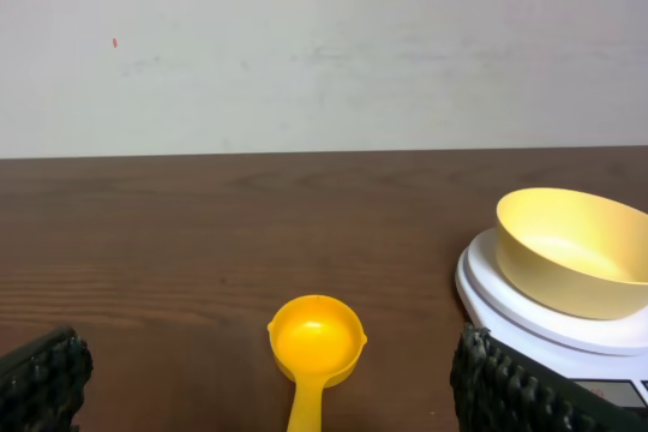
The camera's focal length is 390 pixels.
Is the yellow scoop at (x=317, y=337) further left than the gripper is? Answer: no
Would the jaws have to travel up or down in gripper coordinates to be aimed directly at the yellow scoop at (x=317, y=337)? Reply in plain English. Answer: In the end effector's frame, the vertical direction toward the yellow scoop at (x=317, y=337) is down.
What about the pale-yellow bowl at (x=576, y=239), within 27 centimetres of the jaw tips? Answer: no
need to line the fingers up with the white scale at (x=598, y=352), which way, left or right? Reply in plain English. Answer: With respect to the fingers, the white scale is located on the right.
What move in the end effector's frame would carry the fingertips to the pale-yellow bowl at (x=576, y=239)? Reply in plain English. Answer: The hand-frame displacement from the fingertips to the pale-yellow bowl at (x=576, y=239) is 25.6 centimetres right, 8.9 centimetres down and 21.4 centimetres forward.
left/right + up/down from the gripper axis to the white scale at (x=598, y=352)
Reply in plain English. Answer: The sideways and vertical offset from the gripper's axis to the white scale at (x=598, y=352) is 21.9 centimetres right and 12.5 centimetres down.
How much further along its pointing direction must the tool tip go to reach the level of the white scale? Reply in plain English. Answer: In the pointing direction, the distance still to close between the jaws and the white scale is 12.4 centimetres.
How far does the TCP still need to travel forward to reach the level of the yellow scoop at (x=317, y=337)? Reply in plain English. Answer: In the pointing direction, the distance still to close between the jaws and the yellow scoop at (x=317, y=337) is 15.0 centimetres.
